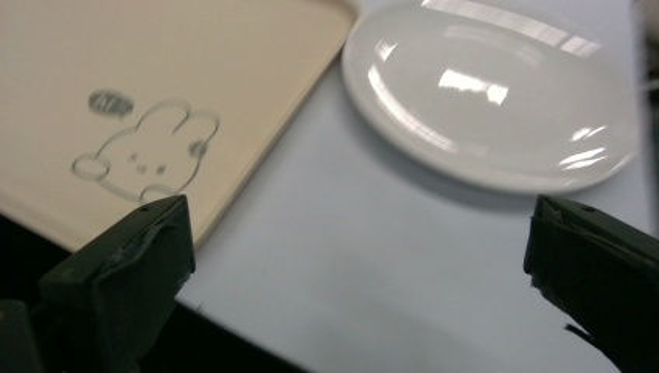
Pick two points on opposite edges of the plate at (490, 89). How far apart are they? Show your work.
Real span ≈ 21.7 cm
Edge pixels: (352, 96), (634, 96)
Span in pixels = 634 - 352 = 282 px
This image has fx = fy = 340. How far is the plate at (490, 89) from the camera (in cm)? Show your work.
Depth = focal length · real span / span in pixels = 340 · 21.7 / 282 = 26.2 cm
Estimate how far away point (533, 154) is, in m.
0.222
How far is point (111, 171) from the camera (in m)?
0.192
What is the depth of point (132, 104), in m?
0.221
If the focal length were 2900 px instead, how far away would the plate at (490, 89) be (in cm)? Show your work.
Depth = focal length · real span / span in pixels = 2900 · 21.7 / 282 = 223.2 cm
